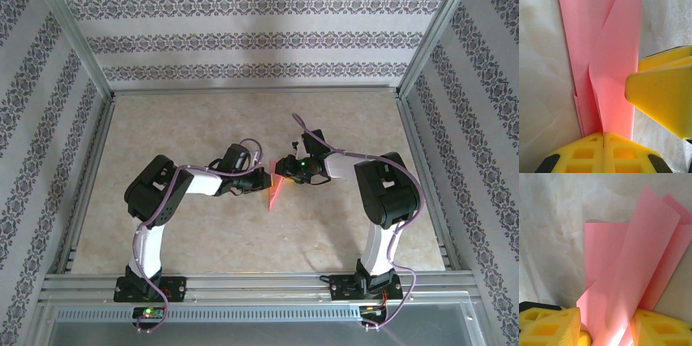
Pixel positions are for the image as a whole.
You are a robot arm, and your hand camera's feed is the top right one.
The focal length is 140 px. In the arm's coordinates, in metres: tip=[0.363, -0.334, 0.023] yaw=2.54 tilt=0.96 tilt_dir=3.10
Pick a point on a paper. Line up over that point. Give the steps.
Paper: at (615, 65)
Spot straight below the gripper: (595, 136)
Error right in the image ≈ 0.010 m
Error up in the image ≈ 0.051 m
Image right, in the arm's axes = (cos(yaw), sin(yaw)) = (cos(2.54), sin(2.54)) = (-0.824, 0.566)
Image up, in the arm's axes = (-sin(yaw), cos(yaw)) = (-0.566, -0.824)
Move = error right × image right + error up × image up = 0.010 × (-0.824, 0.566) + 0.051 × (-0.566, -0.824) = (-0.037, -0.036) m
Goal = tip + move = (0.363, -0.334) + (-0.037, -0.036) = (0.326, -0.370) m
Length of the move = √((-0.037)² + (-0.036)²) = 0.052 m
Lined up to begin with (within 0.02 m)? 0.052 ≥ 0.02, so no
